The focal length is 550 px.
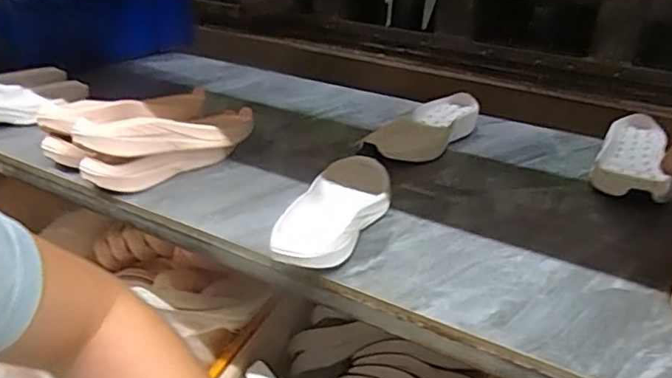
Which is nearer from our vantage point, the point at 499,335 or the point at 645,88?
the point at 499,335

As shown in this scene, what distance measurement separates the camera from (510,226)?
83.7 cm

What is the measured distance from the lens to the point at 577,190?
855 millimetres

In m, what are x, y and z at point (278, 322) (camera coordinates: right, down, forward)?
(-0.130, 0.302, 1.234)

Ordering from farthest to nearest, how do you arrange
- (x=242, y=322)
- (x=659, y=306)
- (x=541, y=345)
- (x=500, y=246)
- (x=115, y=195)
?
(x=242, y=322)
(x=115, y=195)
(x=500, y=246)
(x=659, y=306)
(x=541, y=345)

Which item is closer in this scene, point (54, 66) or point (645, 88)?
point (54, 66)

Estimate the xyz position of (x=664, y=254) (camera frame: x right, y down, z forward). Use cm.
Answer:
(43.0, 8.6, 72.5)

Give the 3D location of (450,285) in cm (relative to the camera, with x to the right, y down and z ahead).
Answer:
(12.9, 10.9, 62.4)

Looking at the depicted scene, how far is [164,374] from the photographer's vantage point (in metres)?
0.362

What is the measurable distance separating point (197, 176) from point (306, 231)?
28.2 cm

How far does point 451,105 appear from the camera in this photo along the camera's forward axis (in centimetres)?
107.0

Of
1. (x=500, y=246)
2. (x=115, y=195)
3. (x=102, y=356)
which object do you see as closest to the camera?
(x=102, y=356)

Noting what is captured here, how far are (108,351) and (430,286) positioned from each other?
370mm

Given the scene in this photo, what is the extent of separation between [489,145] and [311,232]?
473 mm

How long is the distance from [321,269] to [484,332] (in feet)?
0.620

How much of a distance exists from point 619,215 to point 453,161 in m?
0.273

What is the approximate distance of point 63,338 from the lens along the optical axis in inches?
13.72

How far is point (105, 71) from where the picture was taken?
1356 millimetres

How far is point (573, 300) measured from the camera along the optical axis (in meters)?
0.608

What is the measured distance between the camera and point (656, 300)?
60.6 cm

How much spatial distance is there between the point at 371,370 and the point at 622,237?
548 mm

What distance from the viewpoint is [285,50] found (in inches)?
87.38

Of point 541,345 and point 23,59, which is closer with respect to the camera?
point 541,345
